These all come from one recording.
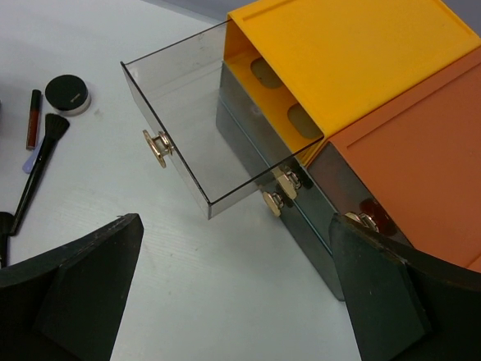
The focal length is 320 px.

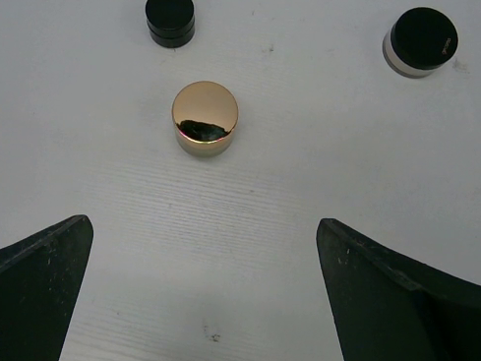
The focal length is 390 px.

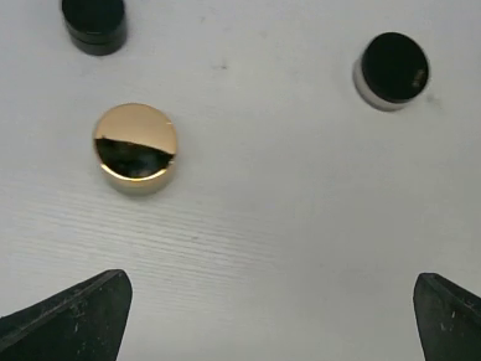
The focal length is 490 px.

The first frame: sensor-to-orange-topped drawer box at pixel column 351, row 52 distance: 32.3 centimeters.
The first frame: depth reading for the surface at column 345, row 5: 34.6 centimeters.
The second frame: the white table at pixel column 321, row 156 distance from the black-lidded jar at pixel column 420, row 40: 14.3 centimeters.
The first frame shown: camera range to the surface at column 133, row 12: 59.6 centimeters.
